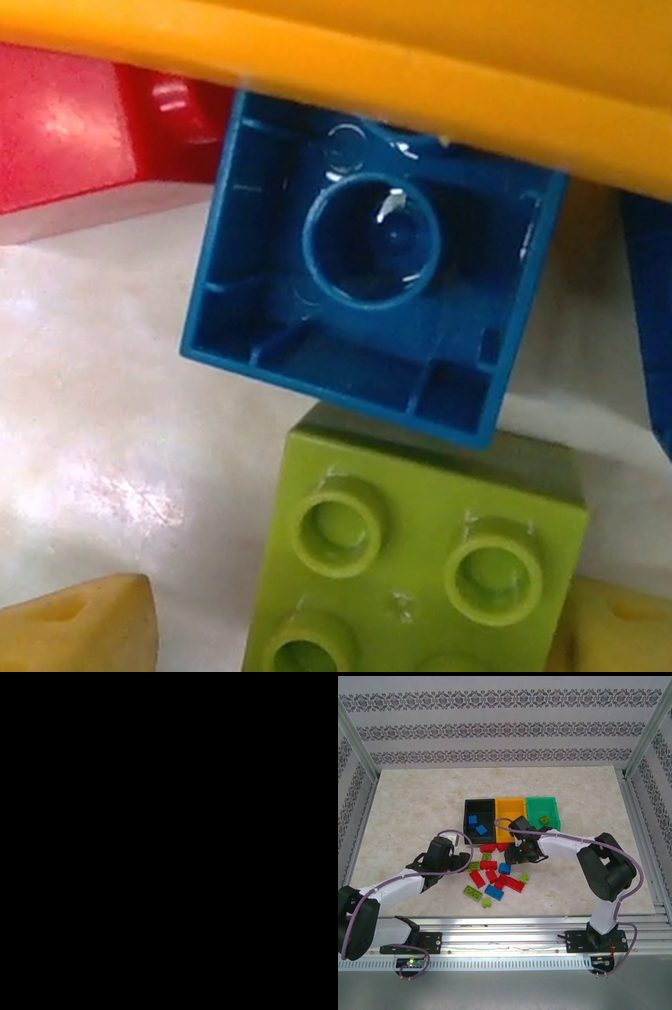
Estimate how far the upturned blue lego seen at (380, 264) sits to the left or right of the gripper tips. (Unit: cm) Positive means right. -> 0.3
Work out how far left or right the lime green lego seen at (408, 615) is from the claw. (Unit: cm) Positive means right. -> 0.6
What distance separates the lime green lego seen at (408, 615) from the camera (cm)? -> 7.4
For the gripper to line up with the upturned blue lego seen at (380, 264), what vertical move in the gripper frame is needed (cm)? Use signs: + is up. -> 4.6
